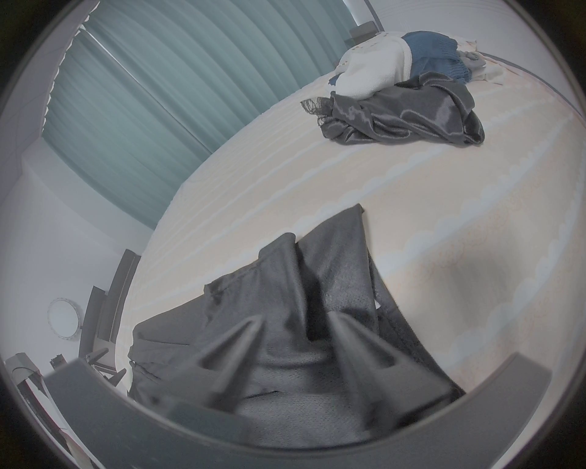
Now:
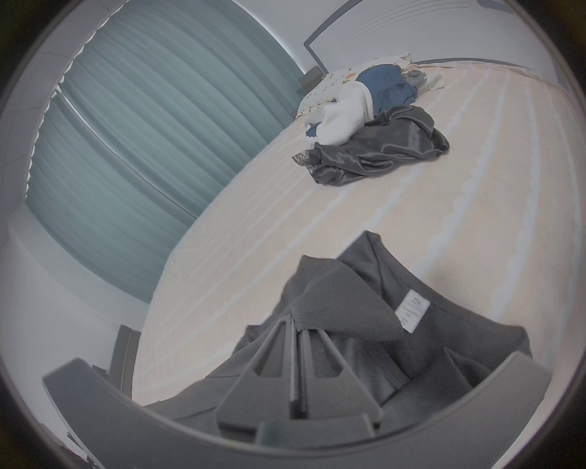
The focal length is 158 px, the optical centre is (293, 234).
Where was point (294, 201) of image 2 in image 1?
[295, 152]
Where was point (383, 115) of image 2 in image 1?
[417, 79]
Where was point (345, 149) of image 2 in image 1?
[359, 104]
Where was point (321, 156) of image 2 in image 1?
[333, 107]
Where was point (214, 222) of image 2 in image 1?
[223, 160]
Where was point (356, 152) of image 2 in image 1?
[372, 111]
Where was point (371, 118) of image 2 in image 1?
[404, 80]
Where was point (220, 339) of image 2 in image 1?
[193, 272]
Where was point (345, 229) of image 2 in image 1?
[329, 192]
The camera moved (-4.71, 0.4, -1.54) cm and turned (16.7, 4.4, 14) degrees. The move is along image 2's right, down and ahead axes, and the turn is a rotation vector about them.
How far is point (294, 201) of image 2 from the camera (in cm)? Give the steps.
Match in image 1: (295, 152)
Lens distortion: too large to triangulate
Estimated depth ~ 31.8 cm
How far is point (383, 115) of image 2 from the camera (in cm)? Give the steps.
Match in image 1: (417, 79)
Lens distortion: too large to triangulate
Estimated depth ~ 20.1 cm
